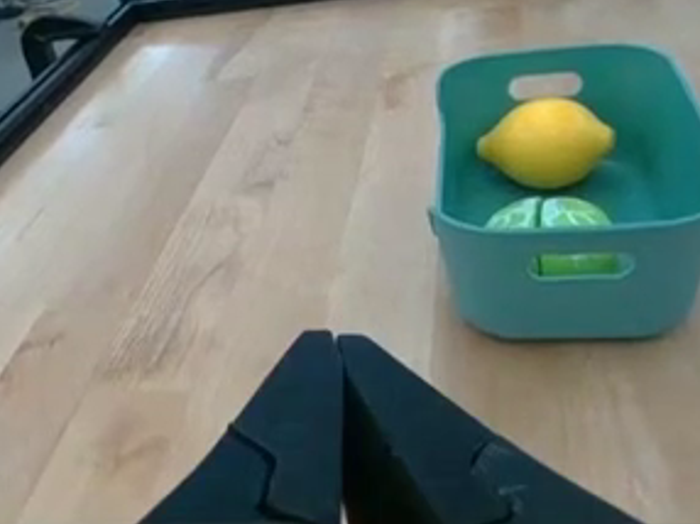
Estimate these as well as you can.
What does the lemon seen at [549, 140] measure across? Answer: 4.5 cm.
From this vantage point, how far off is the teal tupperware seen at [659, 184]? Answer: 34.4 cm.
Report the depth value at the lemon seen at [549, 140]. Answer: 35.4 cm.
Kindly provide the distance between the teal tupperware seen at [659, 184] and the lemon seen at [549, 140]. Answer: 5.0 cm.
